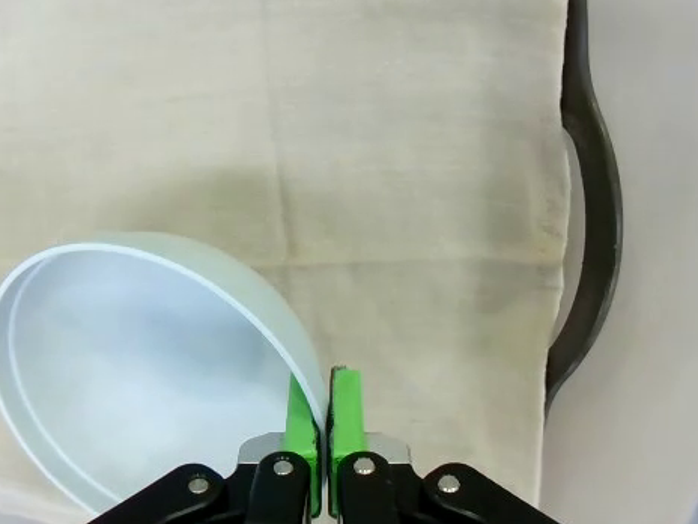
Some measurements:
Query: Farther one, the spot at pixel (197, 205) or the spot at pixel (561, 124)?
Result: the spot at pixel (197, 205)
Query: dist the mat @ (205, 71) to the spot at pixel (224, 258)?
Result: 0.08 m
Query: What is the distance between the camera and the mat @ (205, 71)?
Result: 0.18 m
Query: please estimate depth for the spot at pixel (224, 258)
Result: 0.14 m
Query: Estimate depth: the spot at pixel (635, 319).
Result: 0.21 m
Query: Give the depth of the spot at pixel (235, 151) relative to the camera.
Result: 0.19 m
